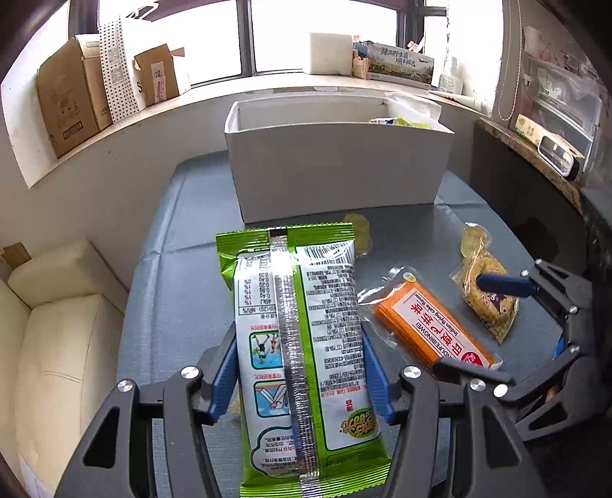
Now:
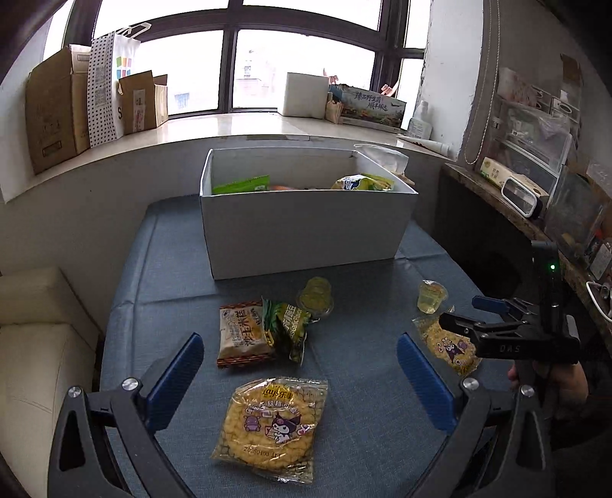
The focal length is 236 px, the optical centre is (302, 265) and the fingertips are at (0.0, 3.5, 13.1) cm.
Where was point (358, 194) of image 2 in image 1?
[393, 128]
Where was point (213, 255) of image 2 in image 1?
[242, 196]
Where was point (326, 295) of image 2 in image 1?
[364, 234]
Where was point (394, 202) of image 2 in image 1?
[431, 140]
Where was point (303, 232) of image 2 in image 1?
[337, 168]
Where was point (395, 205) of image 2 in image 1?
[432, 143]
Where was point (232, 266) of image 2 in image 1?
[263, 208]
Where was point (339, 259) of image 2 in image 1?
[376, 201]
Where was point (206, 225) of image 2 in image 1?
[234, 165]
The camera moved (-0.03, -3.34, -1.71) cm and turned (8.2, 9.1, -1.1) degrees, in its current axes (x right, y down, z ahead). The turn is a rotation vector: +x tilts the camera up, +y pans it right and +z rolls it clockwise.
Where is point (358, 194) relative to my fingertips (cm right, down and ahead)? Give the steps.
Same point in image 1: (393, 128)
Lens distortion: too large to triangulate
Depth by eye ≈ 27.0 cm
Right of the camera ≈ 6.8 cm
Down from the camera ≈ -8.6 cm
From the fingertips = (right, down, depth) − fingertips = (6.8, -8.6, 27.0) − (0.0, 3.5, 13.1) = (6.8, -12.1, 13.9) cm
If I closed now, would that point be between the fingertips? no
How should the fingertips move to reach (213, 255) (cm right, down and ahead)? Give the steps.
Same point in image 1: (242, 196)
Lens distortion: too large to triangulate
Depth by eye ≈ 27.0 cm
Right of the camera ≈ -10.7 cm
Down from the camera ≈ -1.2 cm
From the fingertips = (right, down, depth) − fingertips = (-10.7, -1.2, 27.0) − (0.0, 3.5, 13.1) = (-10.7, -4.7, 13.9) cm
If I closed now, would that point be between the fingertips? no
